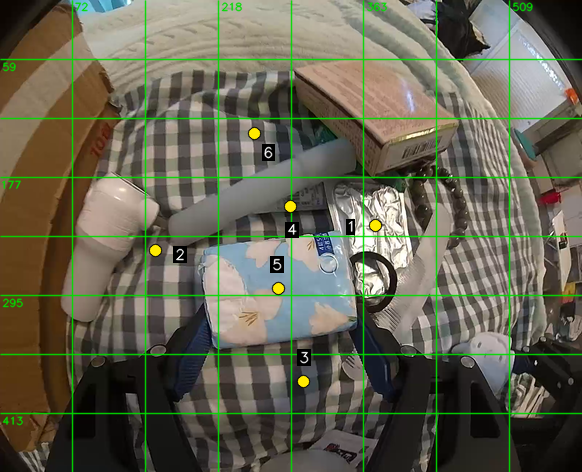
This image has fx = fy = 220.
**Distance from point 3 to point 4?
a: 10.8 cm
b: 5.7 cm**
a

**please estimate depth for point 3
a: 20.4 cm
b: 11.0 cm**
b

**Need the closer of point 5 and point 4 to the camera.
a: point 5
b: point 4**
a

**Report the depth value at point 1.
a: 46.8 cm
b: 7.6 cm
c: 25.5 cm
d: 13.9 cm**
d

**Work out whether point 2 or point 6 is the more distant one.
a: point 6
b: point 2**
a

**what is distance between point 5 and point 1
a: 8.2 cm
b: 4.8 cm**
a

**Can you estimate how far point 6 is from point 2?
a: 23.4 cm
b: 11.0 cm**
b

